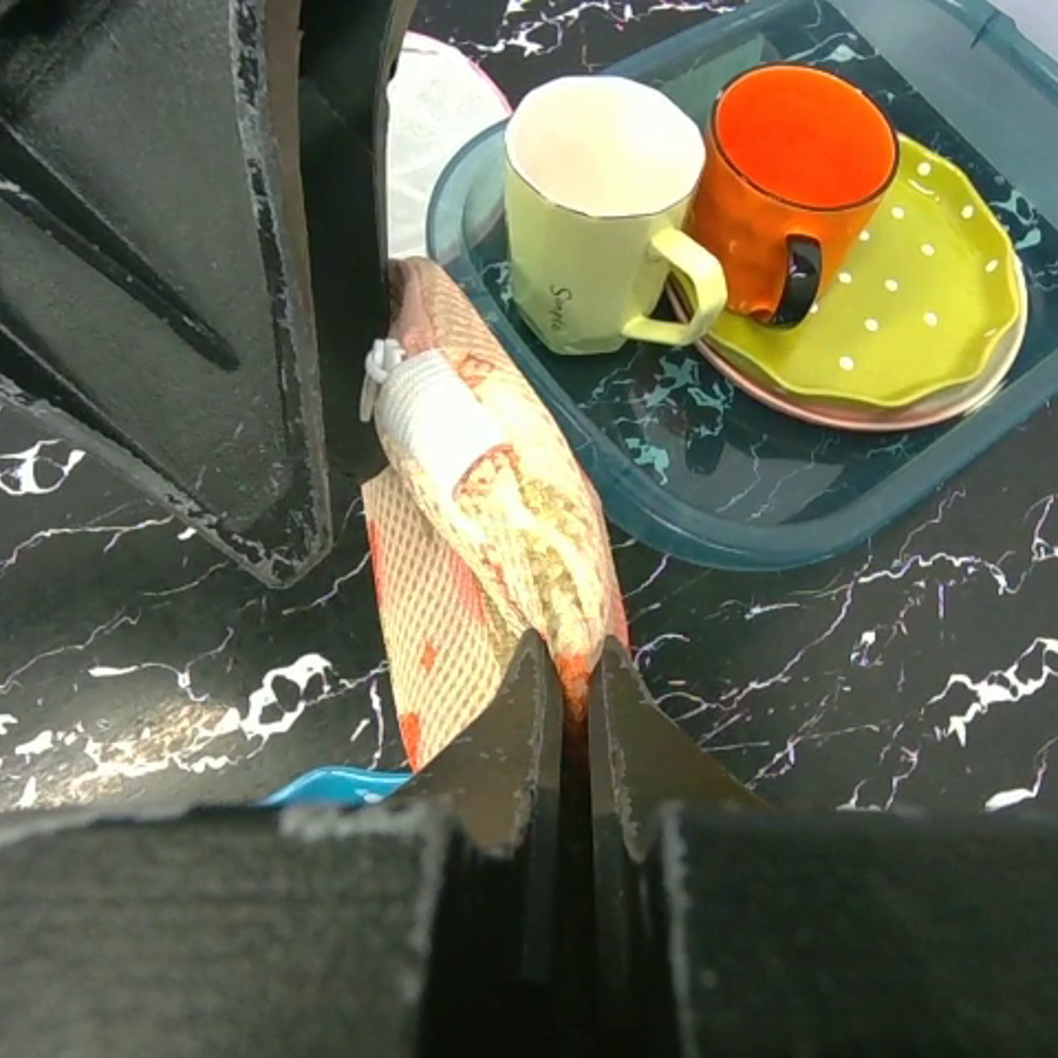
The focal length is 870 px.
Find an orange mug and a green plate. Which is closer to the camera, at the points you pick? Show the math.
Orange mug: pixel (803, 148), depth ~ 39.2 cm
Green plate: pixel (900, 329), depth ~ 45.6 cm
Comparison: 39.2 < 45.6
Closer: orange mug
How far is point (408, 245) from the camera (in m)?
0.455
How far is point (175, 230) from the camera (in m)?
0.116
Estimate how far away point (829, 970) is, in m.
0.030
